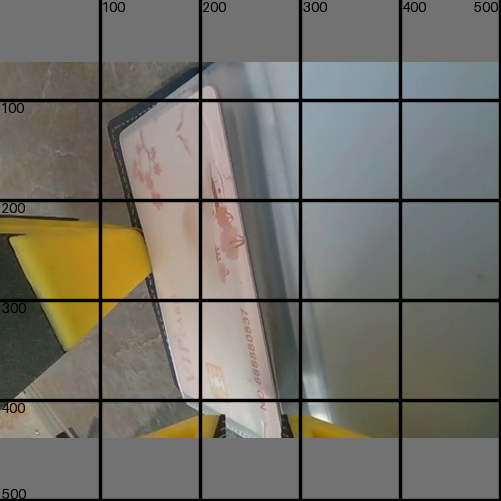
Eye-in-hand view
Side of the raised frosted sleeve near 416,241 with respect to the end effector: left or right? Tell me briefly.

Right, judging by the image.

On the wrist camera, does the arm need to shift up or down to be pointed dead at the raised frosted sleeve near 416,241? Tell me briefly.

Shift up.

